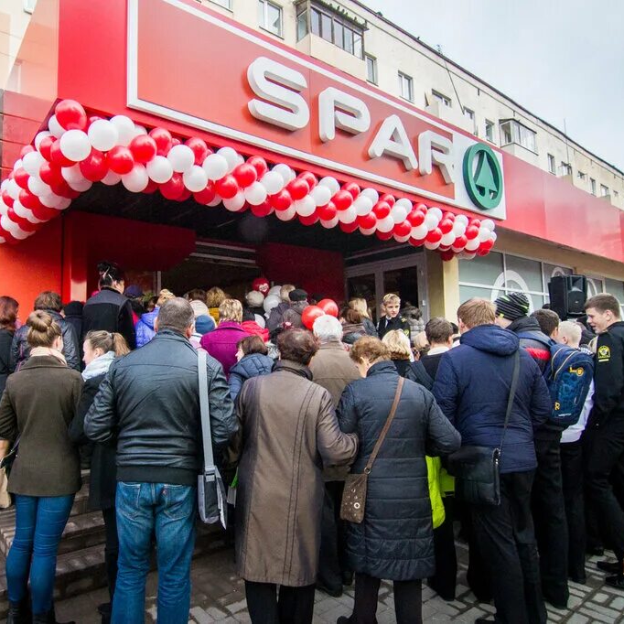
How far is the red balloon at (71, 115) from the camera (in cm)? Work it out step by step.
Edge pixels: (54, 115), (87, 115)
Actual size ≈ 26.5 cm
Apparent size = 87 − 54 = 33 px
Focal length ≈ 460 px
Depth = focal length × actual size / apparent size = 460 × 26.5 / 33 = 369.4 cm
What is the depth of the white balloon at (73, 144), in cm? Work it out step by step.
Edge pixels: (75, 129), (75, 162)
Actual size ≈ 26.1 cm
Apparent size = 162 − 129 = 33 px
Depth = focal length × actual size / apparent size = 460 × 26.1 / 33 = 363.8 cm
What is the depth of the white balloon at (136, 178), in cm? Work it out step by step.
Edge pixels: (124, 187), (146, 169)
Actual size ≈ 24.5 cm
Apparent size = √((146 − 124)² + (187 − 169)²) = 28 px
Depth = focal length × actual size / apparent size = 460 × 24.5 / 28 = 402.5 cm
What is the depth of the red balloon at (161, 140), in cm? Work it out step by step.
Edge pixels: (153, 128), (165, 156)
Actual size ≈ 27.1 cm
Apparent size = √((165 − 153)² + (156 − 128)²) = 30 px
Depth = focal length × actual size / apparent size = 460 × 27.1 / 30 = 415.5 cm
